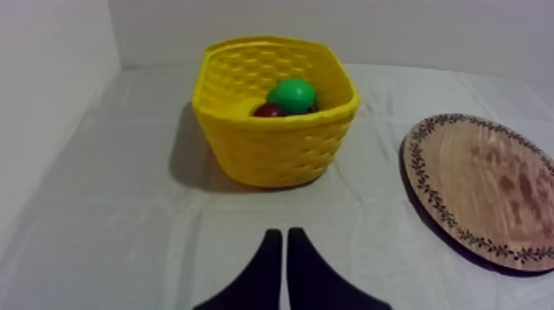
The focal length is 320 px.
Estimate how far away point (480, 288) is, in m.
0.266
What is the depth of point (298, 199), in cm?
36.9
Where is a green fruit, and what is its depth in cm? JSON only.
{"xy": [293, 92], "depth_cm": 43.6}
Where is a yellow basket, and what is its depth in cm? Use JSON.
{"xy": [274, 151], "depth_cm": 32.3}
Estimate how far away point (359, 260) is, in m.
0.305
